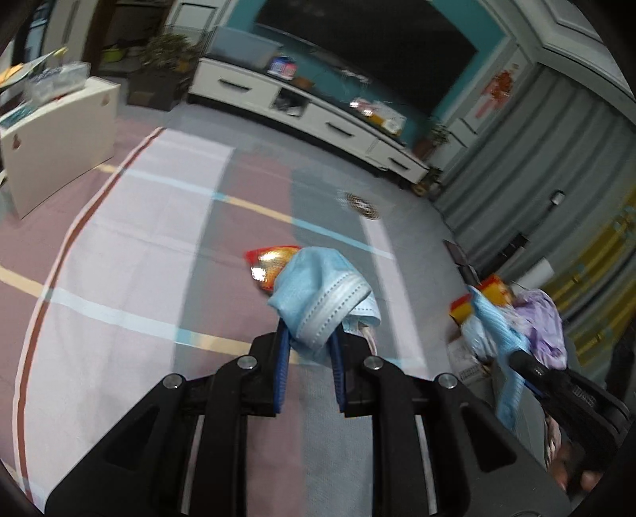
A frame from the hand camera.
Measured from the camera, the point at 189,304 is 22 cm away.
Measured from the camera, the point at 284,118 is 156 cm away.
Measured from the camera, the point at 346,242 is 41 cm away.
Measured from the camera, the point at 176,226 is 26 cm away.
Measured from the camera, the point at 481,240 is 187 cm away.
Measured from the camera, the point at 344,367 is 8 cm away.
